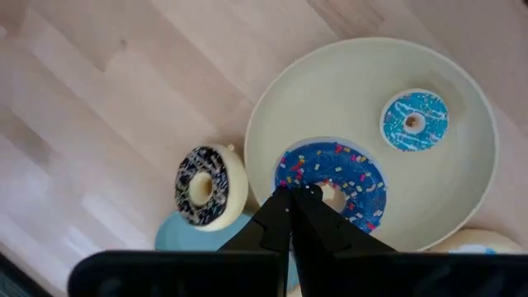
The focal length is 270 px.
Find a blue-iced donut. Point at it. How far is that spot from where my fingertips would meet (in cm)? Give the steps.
Where the fingertips would meet: at (291, 198), depth ~ 11.0 cm
Blue-iced donut: at (415, 115), depth ~ 20.3 cm
Ahead = object depth - fingertip depth = 20.3 - 11.0 = 9.3 cm
Right of the fingertips ~ 10.4 cm
Down from the fingertips ~ -4.6 cm
Total distance = sqrt(ahead**2 + right**2 + down**2) = sqrt(9.3**2 + 10.4**2 + (-4.6)**2) = 14.7 cm
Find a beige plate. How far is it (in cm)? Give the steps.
Location: (323, 100)
Edges: (263, 95), (492, 177)
Size in pixels = sqrt((492 - 263)**2 + (177 - 95)**2) = 243 px
True size ~ 18.7 cm
Depth = focal length * true size / size in pixels = 270 * 18.7 / 243 = 20.8 cm
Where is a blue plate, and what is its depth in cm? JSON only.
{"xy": [178, 238], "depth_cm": 33.3}
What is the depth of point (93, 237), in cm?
38.6
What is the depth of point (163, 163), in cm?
30.4
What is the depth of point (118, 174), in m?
0.329
